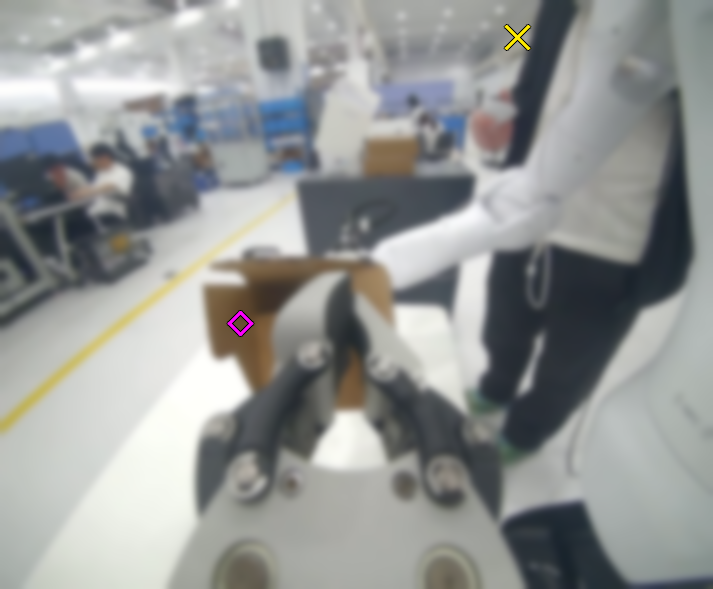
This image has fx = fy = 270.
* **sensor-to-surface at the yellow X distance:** 5.265 m
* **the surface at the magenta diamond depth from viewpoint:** 0.146 m
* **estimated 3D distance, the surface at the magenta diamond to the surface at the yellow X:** 8.537 m
